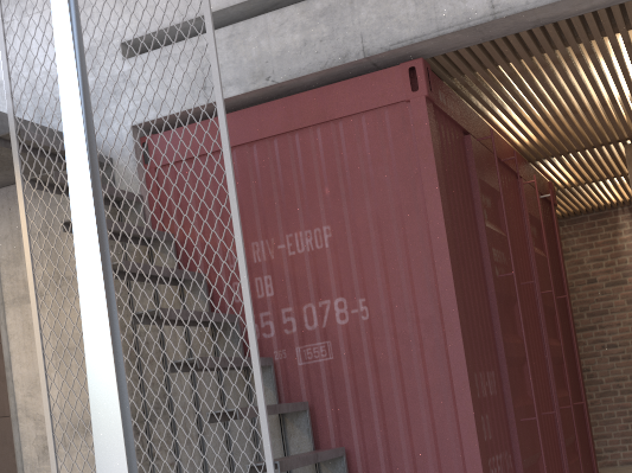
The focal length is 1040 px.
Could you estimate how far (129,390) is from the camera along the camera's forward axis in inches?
259

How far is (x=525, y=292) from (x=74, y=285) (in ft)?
11.8

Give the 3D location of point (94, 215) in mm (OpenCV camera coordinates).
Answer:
(-497, -48, 2314)

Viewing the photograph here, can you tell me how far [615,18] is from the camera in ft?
20.8

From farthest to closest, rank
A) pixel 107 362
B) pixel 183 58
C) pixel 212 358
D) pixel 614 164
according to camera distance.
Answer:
pixel 614 164
pixel 183 58
pixel 212 358
pixel 107 362

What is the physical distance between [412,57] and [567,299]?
12.8 ft

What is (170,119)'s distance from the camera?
678 cm

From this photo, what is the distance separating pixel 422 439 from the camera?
5.99 meters

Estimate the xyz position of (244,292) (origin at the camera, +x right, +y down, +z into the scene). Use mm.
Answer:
(-361, 284, 5273)

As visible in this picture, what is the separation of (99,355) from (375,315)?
13.1 feet

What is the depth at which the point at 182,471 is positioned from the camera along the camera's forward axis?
640 cm

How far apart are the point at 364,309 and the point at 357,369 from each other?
354mm

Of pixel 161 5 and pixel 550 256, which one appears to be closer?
pixel 161 5

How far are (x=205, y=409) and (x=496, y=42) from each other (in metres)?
2.79

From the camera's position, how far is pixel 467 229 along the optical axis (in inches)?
266

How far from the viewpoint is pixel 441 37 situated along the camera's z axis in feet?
20.1

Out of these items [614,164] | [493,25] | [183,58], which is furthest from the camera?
[614,164]

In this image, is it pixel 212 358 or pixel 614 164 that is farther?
pixel 614 164

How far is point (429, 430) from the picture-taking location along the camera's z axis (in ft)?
19.7

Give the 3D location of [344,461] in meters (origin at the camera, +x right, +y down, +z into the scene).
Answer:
(0.17, 1.31, 6.01)

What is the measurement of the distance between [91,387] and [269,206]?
427cm

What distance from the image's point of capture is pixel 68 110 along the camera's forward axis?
236 cm

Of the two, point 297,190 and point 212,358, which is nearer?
point 212,358
